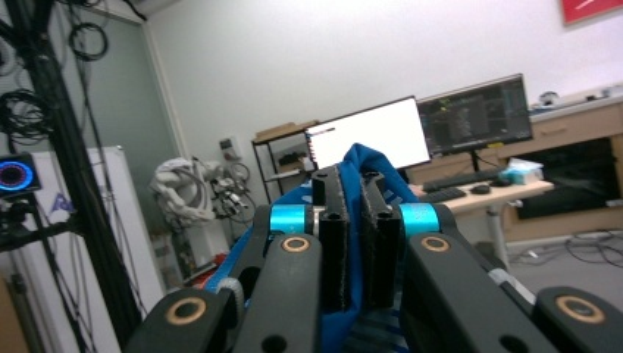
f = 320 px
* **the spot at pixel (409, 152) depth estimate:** 5.5 feet.
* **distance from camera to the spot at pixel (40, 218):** 3.7 feet.
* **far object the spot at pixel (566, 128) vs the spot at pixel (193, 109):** The spot at pixel (193, 109).
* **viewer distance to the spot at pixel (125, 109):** 10.5 feet.
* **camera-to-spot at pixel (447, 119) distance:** 5.5 feet.
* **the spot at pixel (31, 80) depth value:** 3.9 feet.
